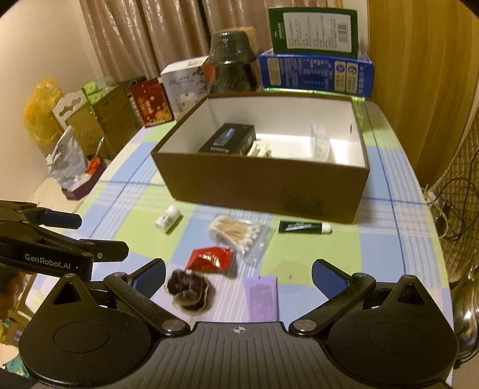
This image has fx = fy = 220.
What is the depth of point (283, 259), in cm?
32.0
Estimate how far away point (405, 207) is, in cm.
33.4
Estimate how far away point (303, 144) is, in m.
0.491
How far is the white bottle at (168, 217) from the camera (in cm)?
39.3
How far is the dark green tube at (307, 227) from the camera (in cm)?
34.9
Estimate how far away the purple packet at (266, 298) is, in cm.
28.9
